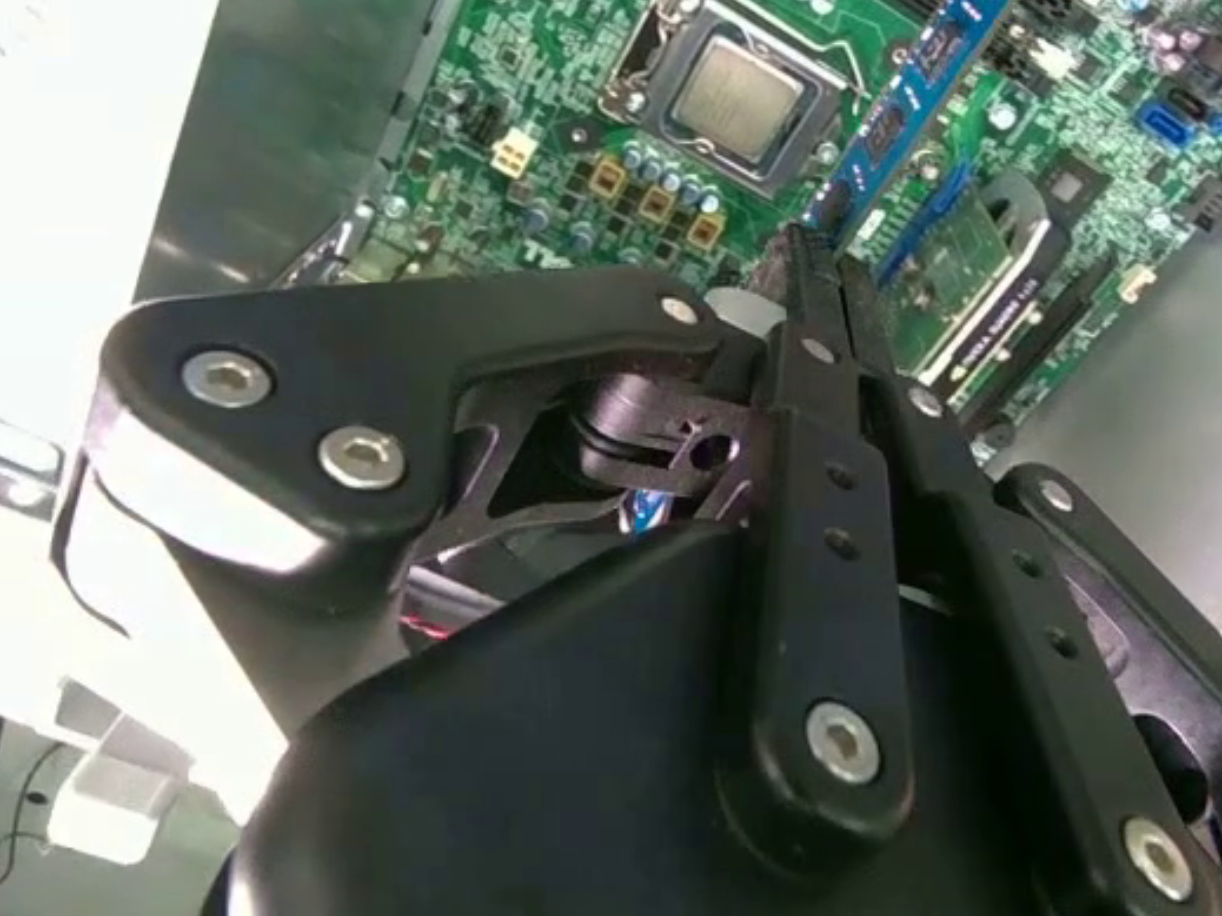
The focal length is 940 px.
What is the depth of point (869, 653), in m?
0.074
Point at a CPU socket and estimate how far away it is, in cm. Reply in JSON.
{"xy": [714, 76], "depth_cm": 29.1}
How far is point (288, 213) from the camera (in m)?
0.255
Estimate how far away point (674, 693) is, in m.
0.071
